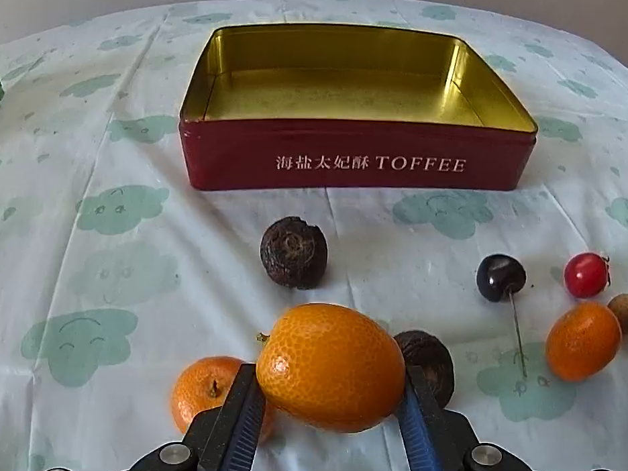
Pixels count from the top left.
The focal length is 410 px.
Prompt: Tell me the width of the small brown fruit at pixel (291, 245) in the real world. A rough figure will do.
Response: My estimate is 3 cm.

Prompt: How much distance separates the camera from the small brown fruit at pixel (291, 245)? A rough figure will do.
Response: I'd say 20 cm.

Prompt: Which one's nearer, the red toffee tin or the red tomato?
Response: The red tomato, it seems.

